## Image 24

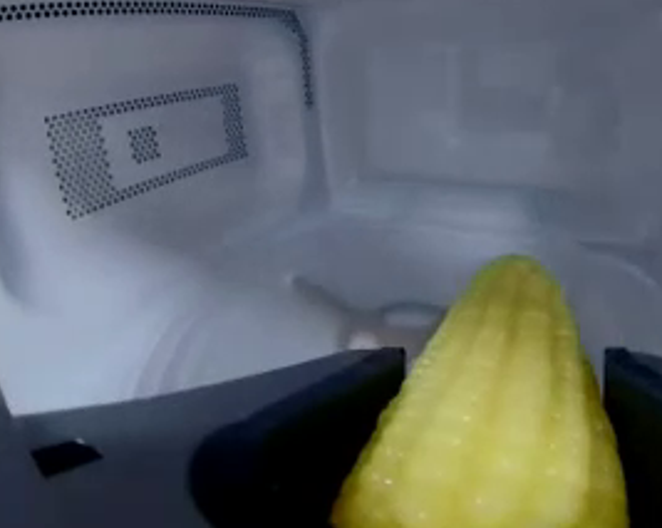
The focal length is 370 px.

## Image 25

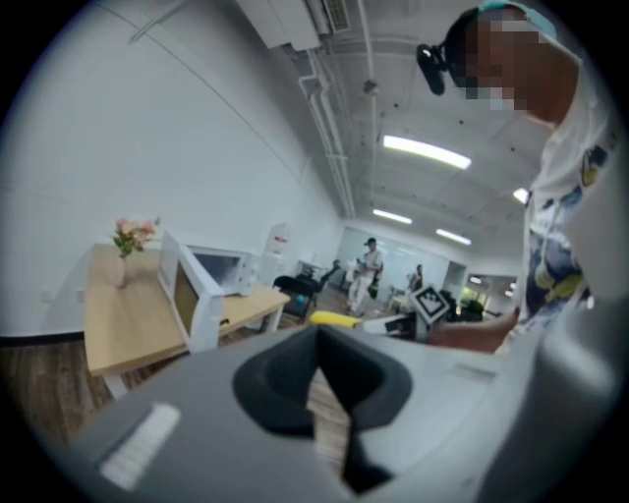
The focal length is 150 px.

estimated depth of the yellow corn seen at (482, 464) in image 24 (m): 0.072
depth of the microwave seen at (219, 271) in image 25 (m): 0.754
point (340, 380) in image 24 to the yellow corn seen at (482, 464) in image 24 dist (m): 0.035
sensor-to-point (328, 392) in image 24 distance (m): 0.084
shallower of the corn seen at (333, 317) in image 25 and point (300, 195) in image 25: corn seen at (333, 317) in image 25
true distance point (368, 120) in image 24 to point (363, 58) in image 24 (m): 0.048
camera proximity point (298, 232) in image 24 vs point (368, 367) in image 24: point (368, 367) in image 24
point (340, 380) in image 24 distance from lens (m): 0.089
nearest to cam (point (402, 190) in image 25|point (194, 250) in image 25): point (194, 250) in image 25
